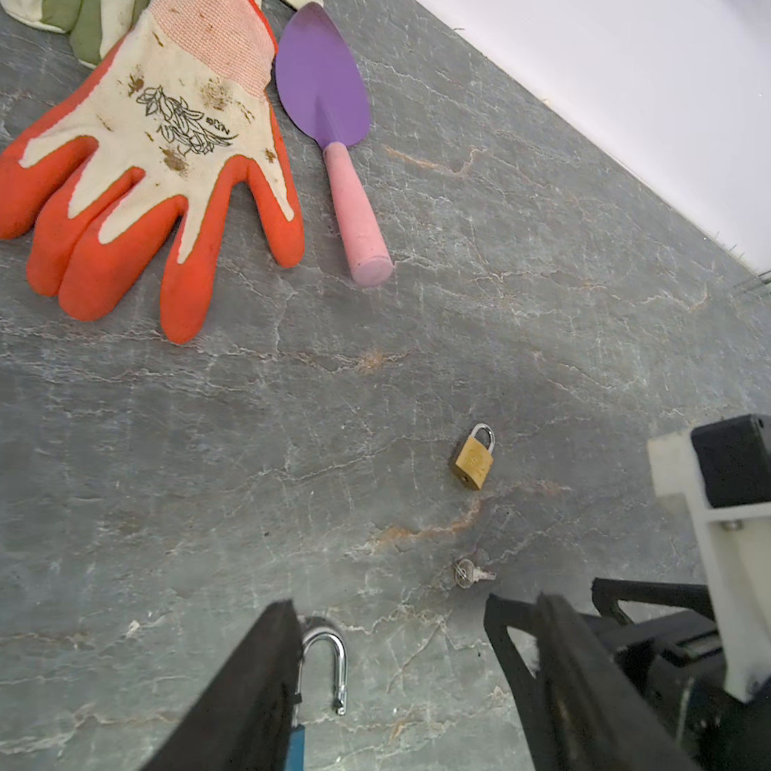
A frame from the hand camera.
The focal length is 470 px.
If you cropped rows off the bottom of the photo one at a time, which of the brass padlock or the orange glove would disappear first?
the brass padlock
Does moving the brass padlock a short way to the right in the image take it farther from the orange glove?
yes
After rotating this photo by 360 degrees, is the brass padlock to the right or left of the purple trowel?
right
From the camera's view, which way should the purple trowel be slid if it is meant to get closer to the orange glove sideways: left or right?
left
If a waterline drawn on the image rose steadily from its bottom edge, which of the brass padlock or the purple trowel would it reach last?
the purple trowel
